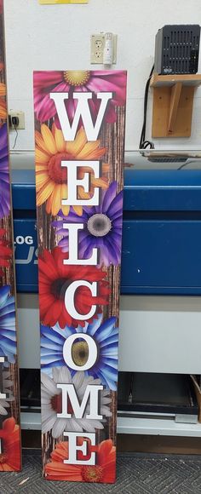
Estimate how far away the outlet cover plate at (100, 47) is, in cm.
175.2
